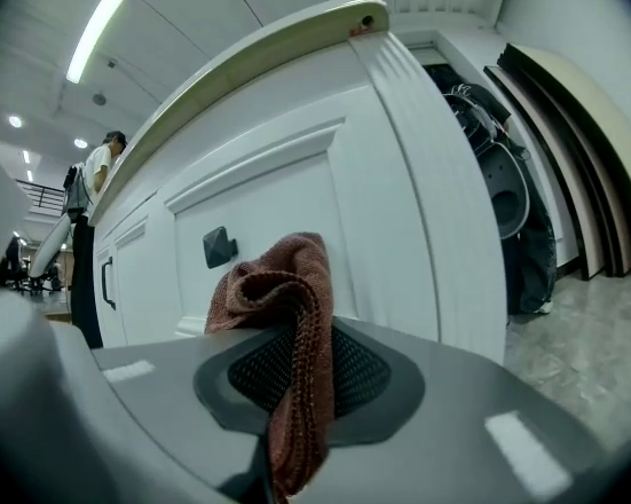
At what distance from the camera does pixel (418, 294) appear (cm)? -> 9.9 cm
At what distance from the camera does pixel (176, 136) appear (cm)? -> 18.6 cm
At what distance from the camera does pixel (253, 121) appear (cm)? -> 13.7 cm
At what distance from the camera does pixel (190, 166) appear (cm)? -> 16.2 cm
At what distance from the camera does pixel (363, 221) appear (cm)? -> 11.0 cm
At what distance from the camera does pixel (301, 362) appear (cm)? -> 9.1 cm
